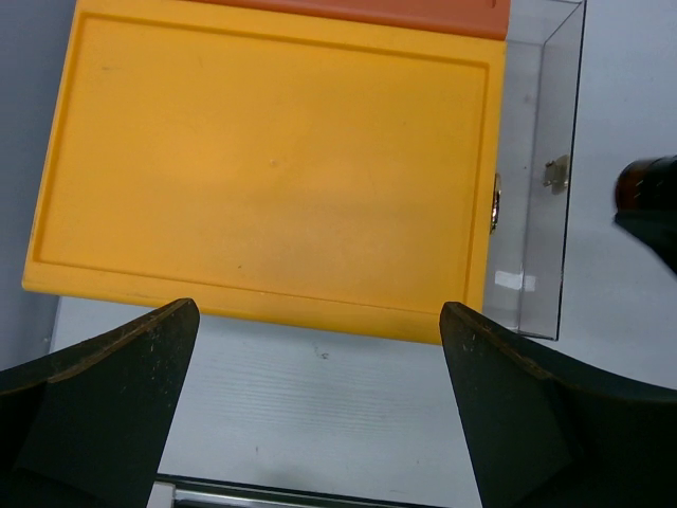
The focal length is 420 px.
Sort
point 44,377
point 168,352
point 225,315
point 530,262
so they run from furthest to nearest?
1. point 530,262
2. point 225,315
3. point 168,352
4. point 44,377

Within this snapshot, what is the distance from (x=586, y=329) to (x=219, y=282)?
399 mm

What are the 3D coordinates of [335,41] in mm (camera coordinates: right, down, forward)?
(0, -115, 216)

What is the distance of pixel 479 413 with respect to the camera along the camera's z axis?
0.368 feet

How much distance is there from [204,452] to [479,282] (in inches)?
13.95

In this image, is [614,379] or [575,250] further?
[575,250]

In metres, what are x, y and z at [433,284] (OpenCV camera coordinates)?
(0.049, 0.012, 0.207)

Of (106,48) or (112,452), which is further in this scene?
(106,48)

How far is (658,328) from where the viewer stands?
432 mm

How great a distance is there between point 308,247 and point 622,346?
0.398 meters

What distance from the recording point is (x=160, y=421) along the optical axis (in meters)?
0.119

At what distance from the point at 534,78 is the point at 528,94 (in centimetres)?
2.0

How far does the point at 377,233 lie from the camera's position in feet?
0.689

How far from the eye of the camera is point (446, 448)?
1.388 ft

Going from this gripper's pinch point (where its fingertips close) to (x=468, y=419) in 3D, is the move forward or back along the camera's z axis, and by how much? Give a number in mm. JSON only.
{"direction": "back", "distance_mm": 27}

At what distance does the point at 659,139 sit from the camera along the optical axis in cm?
44.9

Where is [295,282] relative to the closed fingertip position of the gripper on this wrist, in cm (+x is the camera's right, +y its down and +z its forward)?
(-1.4, -0.6, 5.8)

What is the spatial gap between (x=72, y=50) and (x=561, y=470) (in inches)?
10.46

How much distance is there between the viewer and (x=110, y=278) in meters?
0.204

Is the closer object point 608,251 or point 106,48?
point 106,48

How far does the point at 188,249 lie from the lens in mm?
208

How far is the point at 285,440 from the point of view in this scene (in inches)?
16.73

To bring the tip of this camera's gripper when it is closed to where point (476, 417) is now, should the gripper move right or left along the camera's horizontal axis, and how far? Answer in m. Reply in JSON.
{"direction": "right", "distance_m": 0.045}

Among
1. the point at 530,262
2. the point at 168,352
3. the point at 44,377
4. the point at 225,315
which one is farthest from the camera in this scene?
the point at 530,262

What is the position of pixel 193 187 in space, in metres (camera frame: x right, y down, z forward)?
(-0.073, -0.037, 0.212)

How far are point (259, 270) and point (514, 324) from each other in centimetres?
32.6

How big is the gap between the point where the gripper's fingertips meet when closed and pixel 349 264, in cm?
6.2
